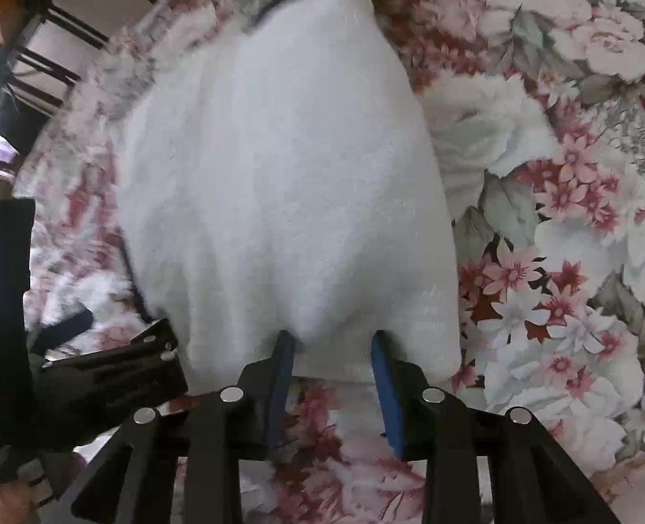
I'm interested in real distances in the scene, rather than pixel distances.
The segment joining point 405,55 and point 331,15 has a length of 6 cm.
Point 331,15 has a depth from the camera of 11 cm.
The distance from the camera to point 104,204 is 25 cm.
Relative to the camera, point 350,23 sits at a depth of 11 cm.
The camera's distance to point 398,87 comes out to 11 cm.
The segment joining point 257,57 and point 288,359 has a length of 16 cm.
